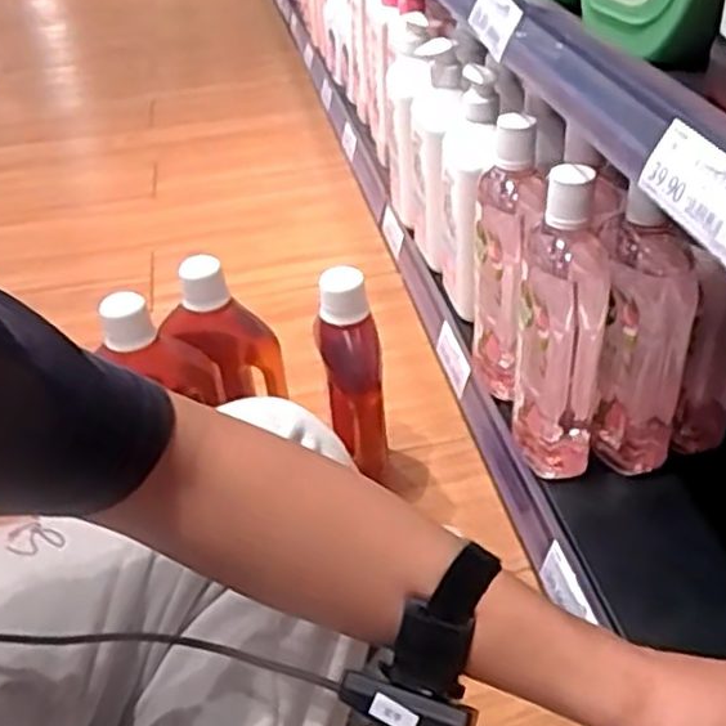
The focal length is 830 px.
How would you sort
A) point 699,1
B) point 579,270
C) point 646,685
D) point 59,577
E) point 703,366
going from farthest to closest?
1. point 703,366
2. point 579,270
3. point 59,577
4. point 699,1
5. point 646,685

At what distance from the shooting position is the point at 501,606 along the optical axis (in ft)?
1.317

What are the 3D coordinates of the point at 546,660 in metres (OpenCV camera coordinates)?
(0.087, 0.142, 0.388)

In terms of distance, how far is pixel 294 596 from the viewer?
1.382 feet

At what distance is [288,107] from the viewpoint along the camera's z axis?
6.521 feet

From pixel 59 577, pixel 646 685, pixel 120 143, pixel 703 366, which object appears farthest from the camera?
pixel 120 143

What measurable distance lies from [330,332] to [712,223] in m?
0.416

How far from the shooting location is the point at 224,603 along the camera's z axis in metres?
0.527

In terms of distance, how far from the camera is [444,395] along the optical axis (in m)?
1.037

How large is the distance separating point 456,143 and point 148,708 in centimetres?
61.3

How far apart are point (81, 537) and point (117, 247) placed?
38.92 inches

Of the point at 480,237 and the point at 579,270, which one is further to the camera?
the point at 480,237

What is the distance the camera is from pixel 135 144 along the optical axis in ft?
5.930

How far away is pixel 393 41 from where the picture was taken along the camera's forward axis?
117.9cm

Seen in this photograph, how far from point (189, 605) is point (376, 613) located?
17.4 centimetres

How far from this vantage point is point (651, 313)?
68.8cm

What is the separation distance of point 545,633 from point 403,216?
792 millimetres

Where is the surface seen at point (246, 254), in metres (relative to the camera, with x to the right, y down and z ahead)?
(-0.191, -0.179, 1.380)

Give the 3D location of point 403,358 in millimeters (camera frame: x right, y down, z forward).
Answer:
(53, -6, 1082)

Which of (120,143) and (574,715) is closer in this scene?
(574,715)

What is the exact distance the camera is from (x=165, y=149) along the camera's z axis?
1.742 meters

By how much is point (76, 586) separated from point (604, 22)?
50.1 centimetres

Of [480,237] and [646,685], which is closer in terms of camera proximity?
[646,685]
